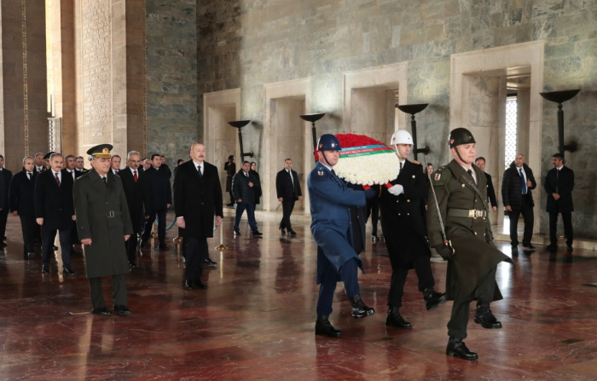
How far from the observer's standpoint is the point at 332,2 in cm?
1612

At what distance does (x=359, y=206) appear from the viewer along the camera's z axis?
5293 millimetres

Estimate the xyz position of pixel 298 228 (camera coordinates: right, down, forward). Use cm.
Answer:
(-1, 82, 1470)

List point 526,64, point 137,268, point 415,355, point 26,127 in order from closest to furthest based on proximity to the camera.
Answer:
1. point 415,355
2. point 137,268
3. point 526,64
4. point 26,127

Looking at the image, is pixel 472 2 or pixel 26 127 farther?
pixel 26 127

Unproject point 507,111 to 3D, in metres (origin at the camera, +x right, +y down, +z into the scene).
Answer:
(5.78, -2.19, 18.62)

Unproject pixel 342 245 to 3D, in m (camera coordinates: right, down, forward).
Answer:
(0.33, 0.41, 5.12)

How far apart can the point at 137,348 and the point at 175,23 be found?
17.2m

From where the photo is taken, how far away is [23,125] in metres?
20.7

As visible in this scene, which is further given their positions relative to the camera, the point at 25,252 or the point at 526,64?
the point at 526,64

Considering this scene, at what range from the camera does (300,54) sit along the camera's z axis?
1712 centimetres

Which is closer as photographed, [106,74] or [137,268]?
[137,268]

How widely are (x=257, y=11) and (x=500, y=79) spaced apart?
7521mm

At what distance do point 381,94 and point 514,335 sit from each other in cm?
1163

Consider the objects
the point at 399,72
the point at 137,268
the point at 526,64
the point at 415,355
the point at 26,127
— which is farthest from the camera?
the point at 26,127

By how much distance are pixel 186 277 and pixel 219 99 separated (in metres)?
13.3

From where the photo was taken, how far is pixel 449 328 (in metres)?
4.68

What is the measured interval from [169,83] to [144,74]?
2.55 feet

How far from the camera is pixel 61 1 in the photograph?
2366 centimetres

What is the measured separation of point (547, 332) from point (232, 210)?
46.7 ft

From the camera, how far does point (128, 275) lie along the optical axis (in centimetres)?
840

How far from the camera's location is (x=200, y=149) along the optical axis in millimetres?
7641

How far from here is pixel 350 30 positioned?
51.4 ft
